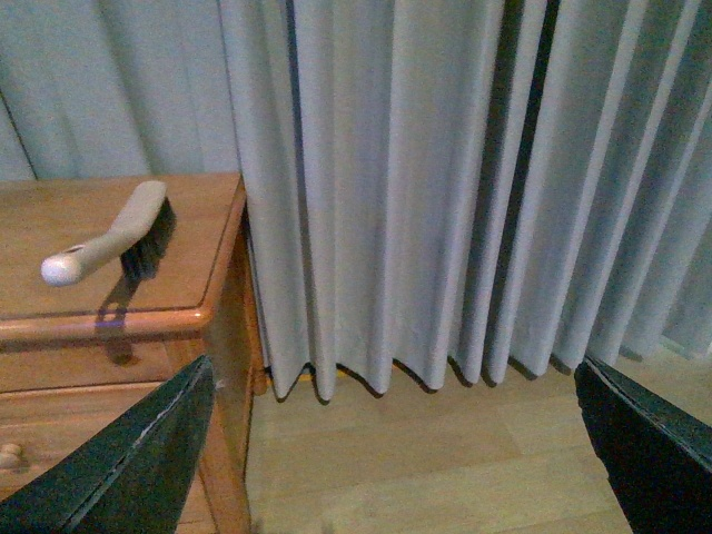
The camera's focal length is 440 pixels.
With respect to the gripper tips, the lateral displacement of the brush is 0.238 metres left.
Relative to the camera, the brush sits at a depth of 0.465 metres.
